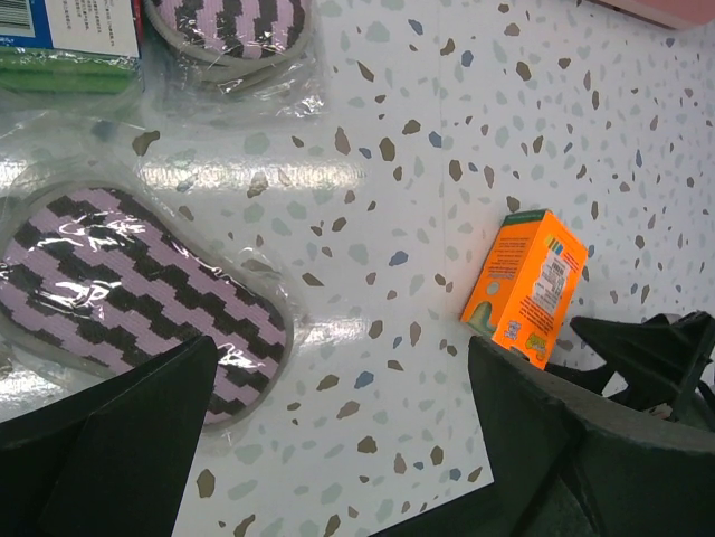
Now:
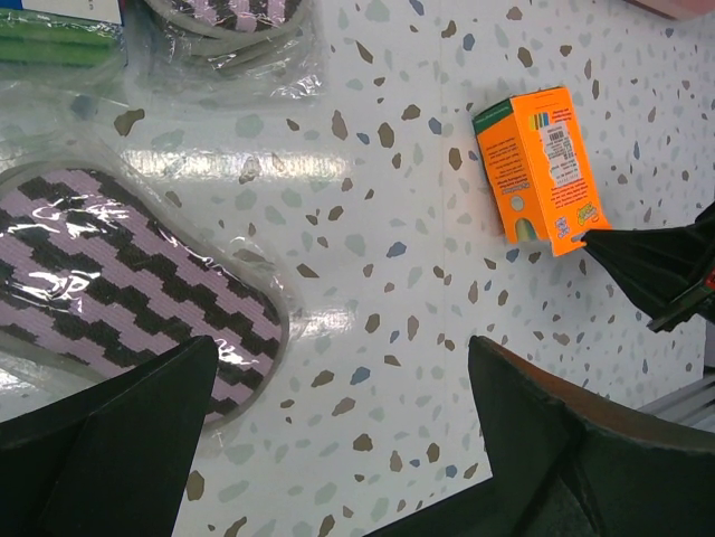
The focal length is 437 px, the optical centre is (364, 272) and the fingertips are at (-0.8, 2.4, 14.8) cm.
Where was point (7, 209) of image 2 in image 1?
[37, 226]
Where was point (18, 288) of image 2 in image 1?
[46, 296]
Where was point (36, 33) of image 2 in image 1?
[64, 67]
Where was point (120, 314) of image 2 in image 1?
[136, 321]
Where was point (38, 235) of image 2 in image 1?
[64, 248]
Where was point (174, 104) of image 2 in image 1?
[187, 125]
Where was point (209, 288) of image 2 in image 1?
[218, 296]
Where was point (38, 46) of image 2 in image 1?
[65, 78]
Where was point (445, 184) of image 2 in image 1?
[445, 194]
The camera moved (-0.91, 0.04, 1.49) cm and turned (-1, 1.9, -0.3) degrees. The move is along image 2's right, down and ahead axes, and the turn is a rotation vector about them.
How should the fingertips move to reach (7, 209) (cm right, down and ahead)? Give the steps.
Same point in image 1: (37, 226)
Lens distortion: small
Without the rotation = (37, 226) rotated by (1, -1.9, 0.3) degrees = (13, 215)
Parallax in x = 13 − 7 = 6 px, too small to triangulate
Depth ≈ 18.2 cm
Right of the camera ≈ -15.1 cm
Down from the camera ≈ -2.6 cm
From the fingertips = (right, down, depth) − fingertips = (-15.1, -2.6, 18.2) − (-0.8, 2.4, 14.8) = (-14.3, -5.0, 3.4) cm
Would the fingertips close on that exact spot? no
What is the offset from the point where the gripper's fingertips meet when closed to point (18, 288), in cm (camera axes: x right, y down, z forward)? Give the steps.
Same point in image 1: (46, 296)
Lens distortion: small
Without the rotation = (46, 296) rotated by (1, -1.9, 0.3) degrees = (23, 287)
Parallax in x = 23 − 18 = 5 px, too small to triangulate
Depth ≈ 18.3 cm
Right of the camera ≈ -14.7 cm
Down from the camera ≈ 0.7 cm
From the fingertips = (right, down, depth) − fingertips = (-14.7, 0.7, 18.3) − (-0.8, 2.4, 14.8) = (-13.9, -1.7, 3.5) cm
Would the fingertips close on that exact spot? no
